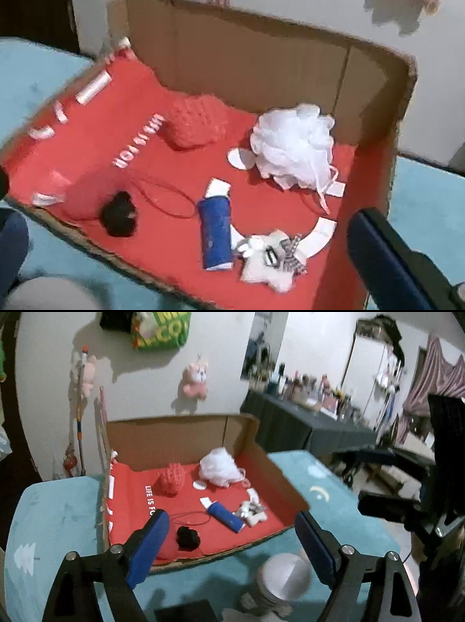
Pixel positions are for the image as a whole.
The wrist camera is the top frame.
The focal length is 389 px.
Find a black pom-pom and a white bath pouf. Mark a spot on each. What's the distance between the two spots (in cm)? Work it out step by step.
Black pom-pom: at (119, 212), depth: about 33.8 cm
White bath pouf: at (295, 145), depth: about 37.4 cm
Offset across the image: about 17.8 cm
Depth offset = 37.4 - 33.8 = 3.6 cm
Distance = sqrt(offset across the image^2 + depth offset^2) = sqrt(17.8^2 + 3.6^2) = 18.2 cm
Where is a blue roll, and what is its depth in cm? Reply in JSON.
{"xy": [215, 231], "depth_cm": 34.0}
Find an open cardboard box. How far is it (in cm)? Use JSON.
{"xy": [248, 47], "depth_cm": 44.2}
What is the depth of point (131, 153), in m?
0.441
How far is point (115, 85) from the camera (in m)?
0.494
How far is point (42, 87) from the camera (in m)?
0.556
